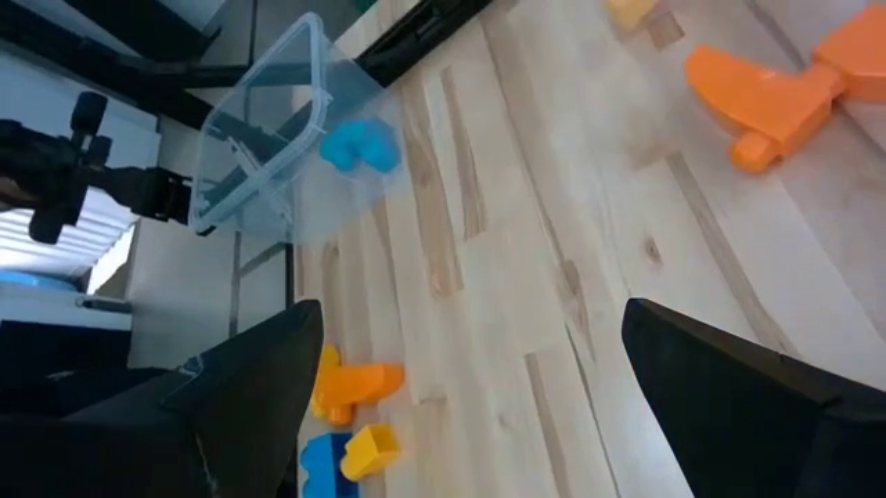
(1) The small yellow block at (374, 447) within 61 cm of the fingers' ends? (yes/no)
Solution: yes
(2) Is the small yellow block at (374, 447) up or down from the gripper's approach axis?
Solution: down
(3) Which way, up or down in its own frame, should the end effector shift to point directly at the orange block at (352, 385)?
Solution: down
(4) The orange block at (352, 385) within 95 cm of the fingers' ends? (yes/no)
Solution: yes
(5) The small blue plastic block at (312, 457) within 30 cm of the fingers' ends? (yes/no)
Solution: no
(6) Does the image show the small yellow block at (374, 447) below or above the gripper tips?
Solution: below
